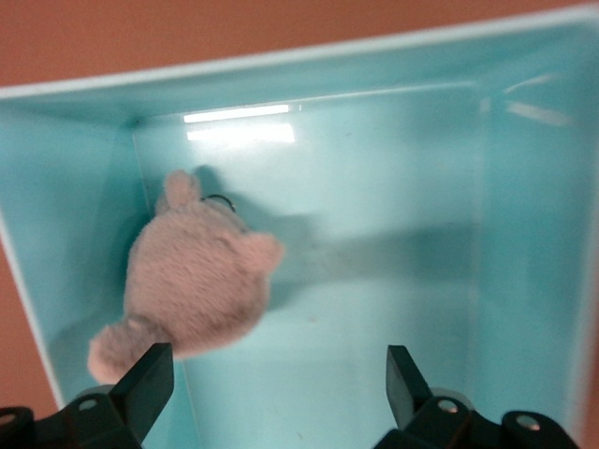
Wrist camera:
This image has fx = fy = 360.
The gripper should point straight at the blue container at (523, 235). How far must it move in each in-plane direction? (Unit: centimetres) right by 12 cm, up by 6 cm
What's the vertical misalignment between the gripper heading and the small pinkish-grey plush toy, seen in the wrist cam? (Unit: centimetres) up by 3 cm
I'd like the distance from the camera to the blue container. (Unit: centimetres) 18 cm
How far away along the pointing direction is the small pinkish-grey plush toy from the gripper fingertips? (Unit: centimetres) 2 cm
